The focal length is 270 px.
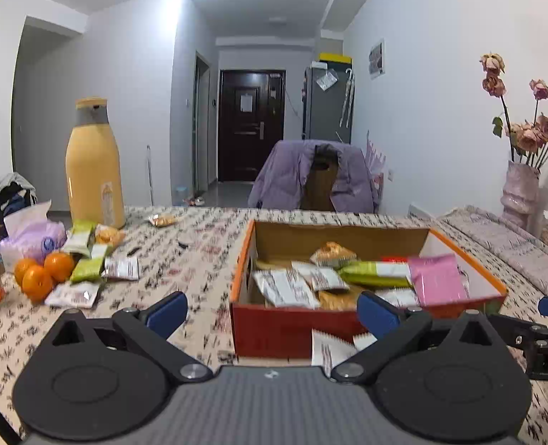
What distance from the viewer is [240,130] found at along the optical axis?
4.589m

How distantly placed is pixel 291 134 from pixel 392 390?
4888 millimetres

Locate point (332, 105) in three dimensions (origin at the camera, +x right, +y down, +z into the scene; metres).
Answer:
(0.689, -1.369, 2.870)

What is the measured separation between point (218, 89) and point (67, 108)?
8.777 ft

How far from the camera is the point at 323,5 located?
2492 mm

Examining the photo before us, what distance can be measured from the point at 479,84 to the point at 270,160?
1096 mm

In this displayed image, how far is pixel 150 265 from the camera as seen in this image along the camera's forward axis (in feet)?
1.334

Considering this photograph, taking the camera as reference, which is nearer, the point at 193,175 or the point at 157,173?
the point at 157,173

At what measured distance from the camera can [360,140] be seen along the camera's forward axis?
262.3 cm

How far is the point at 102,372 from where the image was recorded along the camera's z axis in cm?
4.8

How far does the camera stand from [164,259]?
423mm

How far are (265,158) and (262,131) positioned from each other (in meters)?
0.508

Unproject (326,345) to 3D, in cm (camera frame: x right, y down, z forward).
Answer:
(4.5, 10.5, 20.8)

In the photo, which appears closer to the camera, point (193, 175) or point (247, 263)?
point (247, 263)

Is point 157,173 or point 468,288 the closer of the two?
point 468,288

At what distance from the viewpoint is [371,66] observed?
2.107 meters

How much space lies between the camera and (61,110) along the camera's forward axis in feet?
7.529

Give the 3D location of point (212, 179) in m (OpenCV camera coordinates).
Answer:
(-1.090, -0.764, 4.631)

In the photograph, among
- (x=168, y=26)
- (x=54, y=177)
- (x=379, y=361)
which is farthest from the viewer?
(x=54, y=177)

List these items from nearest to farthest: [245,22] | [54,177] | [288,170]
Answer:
1. [288,170]
2. [54,177]
3. [245,22]

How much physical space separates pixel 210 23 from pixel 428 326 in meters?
4.499

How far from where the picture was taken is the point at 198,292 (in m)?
0.348

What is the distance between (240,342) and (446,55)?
1.587 m
